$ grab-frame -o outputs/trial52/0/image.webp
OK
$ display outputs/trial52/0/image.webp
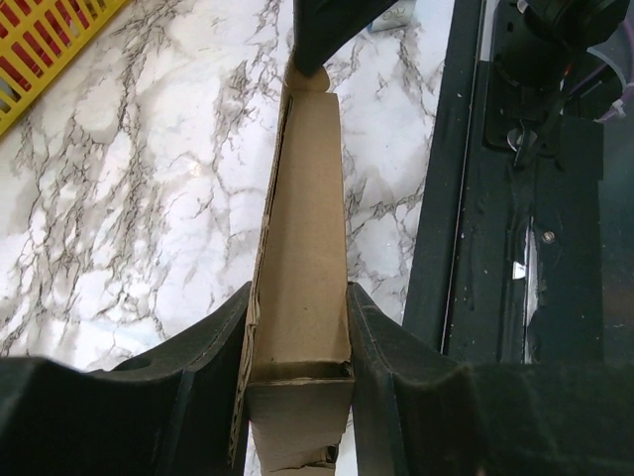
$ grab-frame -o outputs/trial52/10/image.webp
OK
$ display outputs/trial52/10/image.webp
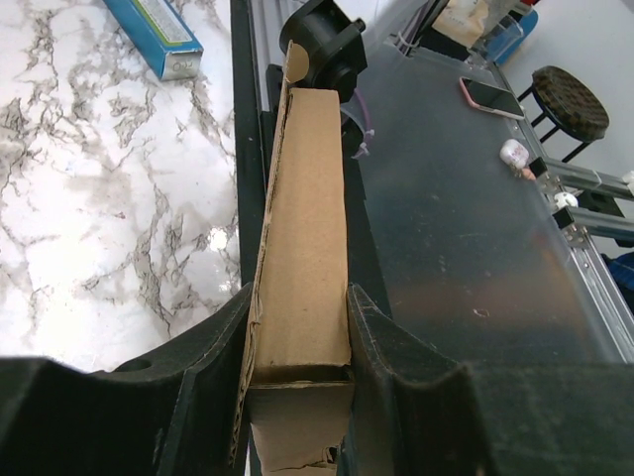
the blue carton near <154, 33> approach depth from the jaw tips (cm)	37
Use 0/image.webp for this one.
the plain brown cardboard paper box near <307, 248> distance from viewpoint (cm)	15
